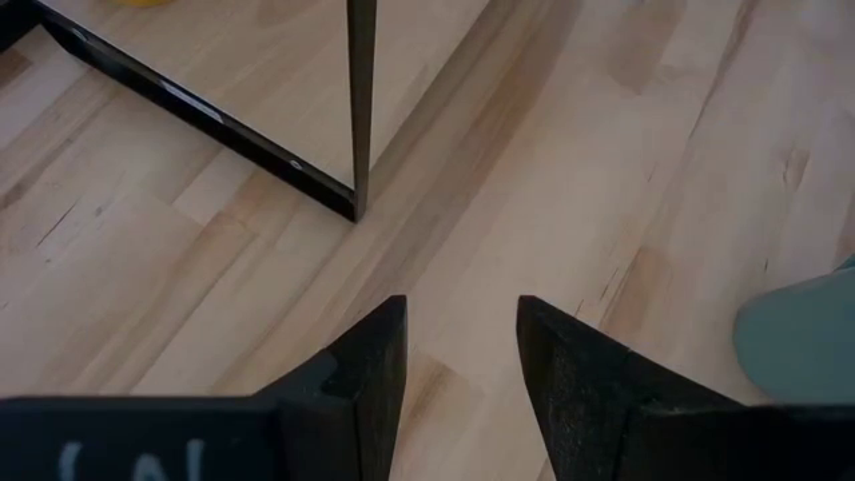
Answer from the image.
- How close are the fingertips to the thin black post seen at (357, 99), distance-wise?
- 0.075 metres
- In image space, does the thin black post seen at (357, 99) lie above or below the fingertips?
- above
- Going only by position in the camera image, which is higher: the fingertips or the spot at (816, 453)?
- the fingertips
